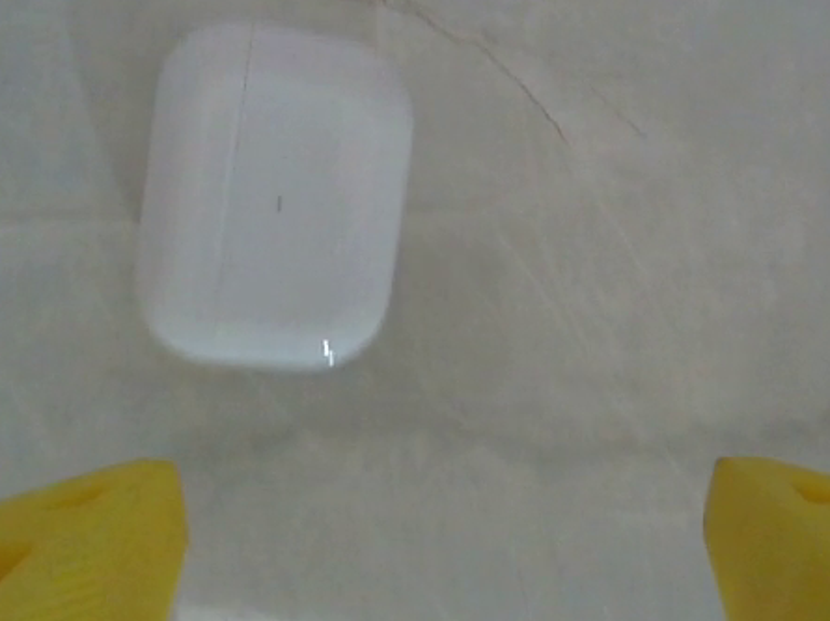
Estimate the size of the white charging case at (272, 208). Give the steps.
Real size ~ 5.8 cm
Edges: (252, 367), (295, 31)
Size in pixels = sqrt((295 - 252)**2 + (367 - 31)**2) = 339 px
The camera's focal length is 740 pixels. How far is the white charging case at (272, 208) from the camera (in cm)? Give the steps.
Depth = focal length * real size / size in pixels = 740 * 5.8 / 339 = 12.7 cm
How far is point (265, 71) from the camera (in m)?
0.119
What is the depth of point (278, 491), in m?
0.147
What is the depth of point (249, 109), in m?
0.119
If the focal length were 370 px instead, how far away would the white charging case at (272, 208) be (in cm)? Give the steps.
Depth = focal length * real size / size in pixels = 370 * 5.8 / 339 = 6.3 cm
